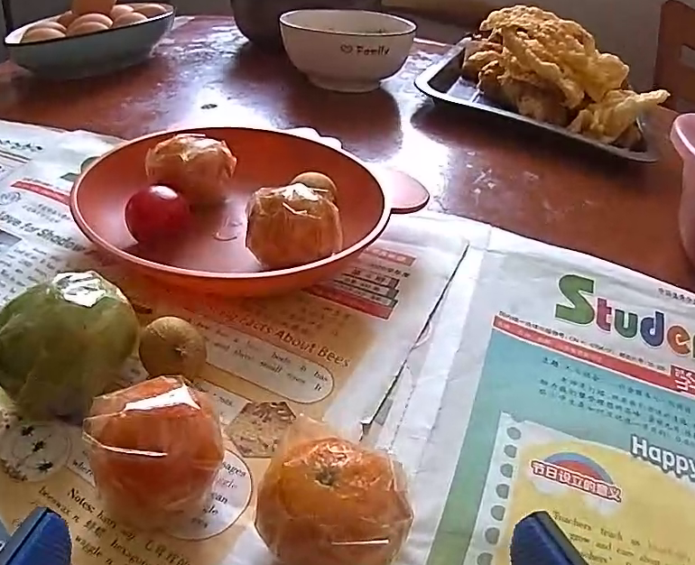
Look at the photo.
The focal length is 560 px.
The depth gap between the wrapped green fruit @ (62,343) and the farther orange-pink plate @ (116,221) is 10.3 cm.
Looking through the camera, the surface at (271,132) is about 30.5 cm away.
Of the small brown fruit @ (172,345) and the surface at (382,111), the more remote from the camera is the surface at (382,111).
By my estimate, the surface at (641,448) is 18.3 cm from the camera.
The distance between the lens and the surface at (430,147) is 37.4 cm.
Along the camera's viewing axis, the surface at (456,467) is 17.1 cm out.
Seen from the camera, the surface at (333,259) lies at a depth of 20.8 cm.
